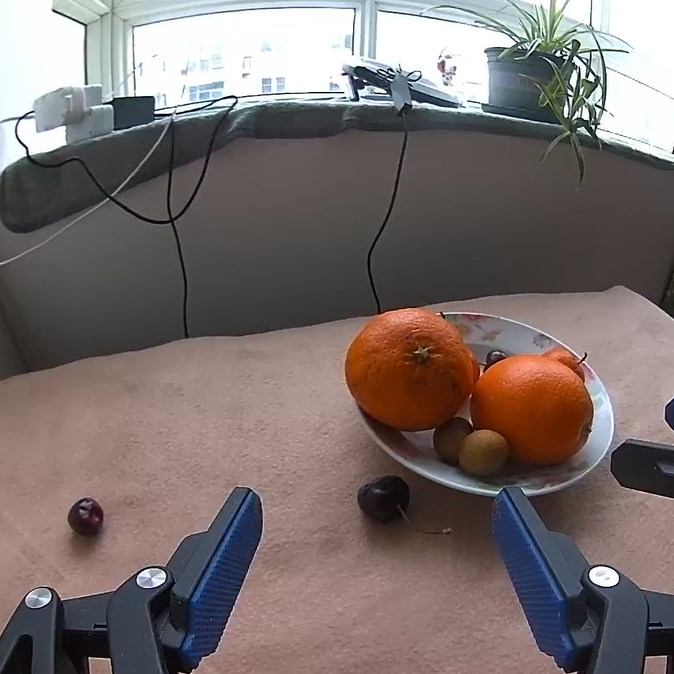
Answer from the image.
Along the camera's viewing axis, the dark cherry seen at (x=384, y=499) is 21.3 cm out.
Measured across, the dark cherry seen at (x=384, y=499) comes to 2.8 cm.
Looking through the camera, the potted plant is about 37.8 cm away.
